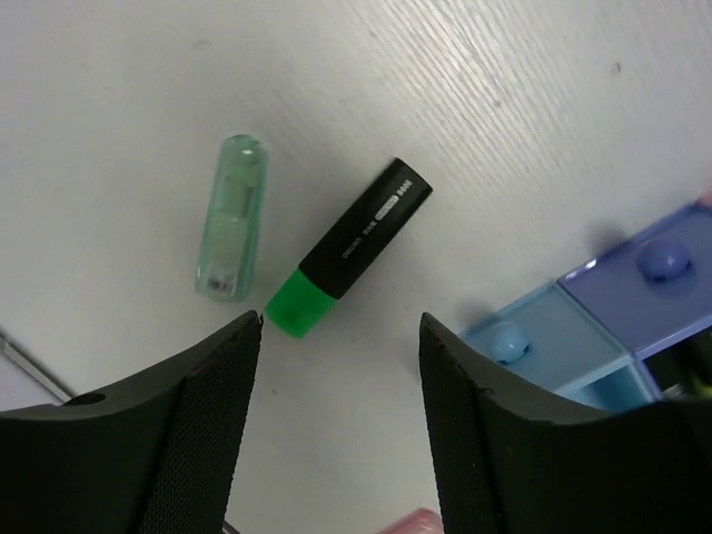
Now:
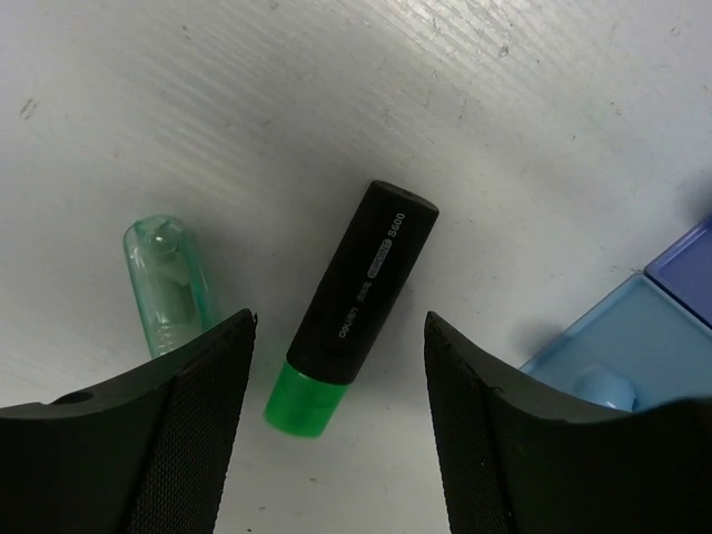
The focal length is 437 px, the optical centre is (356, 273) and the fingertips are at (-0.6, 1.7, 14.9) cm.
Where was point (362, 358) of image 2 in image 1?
[352, 280]
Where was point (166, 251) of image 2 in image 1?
[248, 160]
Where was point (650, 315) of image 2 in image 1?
[554, 306]
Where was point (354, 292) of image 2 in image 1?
[362, 228]
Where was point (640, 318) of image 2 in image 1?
[547, 308]
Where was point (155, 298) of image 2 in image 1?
[225, 191]
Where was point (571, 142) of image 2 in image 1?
[525, 174]
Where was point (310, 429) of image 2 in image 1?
[298, 328]
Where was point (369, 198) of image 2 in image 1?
[391, 167]
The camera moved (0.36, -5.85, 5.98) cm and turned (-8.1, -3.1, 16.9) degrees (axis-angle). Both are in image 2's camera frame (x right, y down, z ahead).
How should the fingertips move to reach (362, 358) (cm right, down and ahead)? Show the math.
Match in image 1: (352, 280)
Lens distortion: small
Without the rotation = (352, 280) rotated by (8.1, 3.1, -16.9) degrees = (369, 216)
Shift in y = 216 - 358 = -142 px
Pixels from centre = 216 - 273 = -57 px
Depth = (focal length · move down - pixels from centre · move ahead) / shift = (437 · (-5.85) - (-57) · 5.98) / (-142) = (-2556.45 - (-340.86)) / (-142) = -2215.59 / (-142) = 15.6 cm
Right of the camera = (x - centre x) · depth / focal length = (362 - 356) · 15.6 / 437 = 0.2 cm
Down from the camera = (y - centre y) · depth / focal length = (358 - 273) · 15.6 / 437 = 3.0 cm
From the fingertips = (right, down, depth) - fingertips = (0.2, 3.0, 15.6) - (-0.6, 1.7, 14.9) = (0.8, 1.3, 0.7) cm
Between the fingers? maybe
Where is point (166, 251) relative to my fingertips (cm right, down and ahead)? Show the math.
Match in image 1: (248, 160)
Lens distortion: small
Without the rotation = (248, 160) rotated by (8.1, 3.1, -16.9) degrees = (230, 129)
Shift in y = 129 - 251 = -122 px
Pixels from centre = 129 - 273 = -144 px
Depth = (focal length · move down - pixels from centre · move ahead) / shift = (437 · (-5.85) - (-144) · 5.98) / (-122) = (-2556.45 - (-861.12)) / (-122) = -1695.33 / (-122) = 13.9 cm
Right of the camera = (x - centre x) · depth / focal length = (166 - 356) · 13.9 / 437 = -6.0 cm
Down from the camera = (y - centre y) · depth / focal length = (251 - 273) · 13.9 / 437 = -0.7 cm
From the fingertips = (right, down, depth) - fingertips = (-6.0, -0.7, 13.9) - (-0.6, 1.7, 14.9) = (-5.4, -2.4, -1.0) cm
Between the fingers? no
